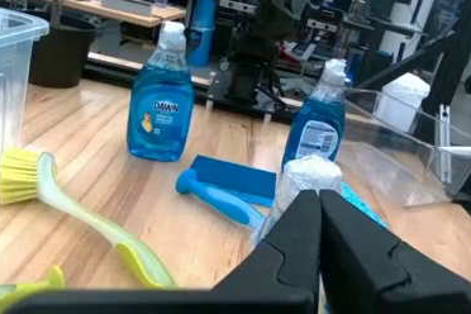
1. To be centred horizontally in the shot, must the bottle located at column 160, row 112 move to the right or to the left?
right
2. Given that the yellow-green brush located at column 28, row 181 won't move, must the bottle located at column 160, row 112 go left or right to reach it?
left
3. With respect to the picture, does the bottle located at column 160, row 112 head down or up to reach the yellow-green brush located at column 28, row 181?
down
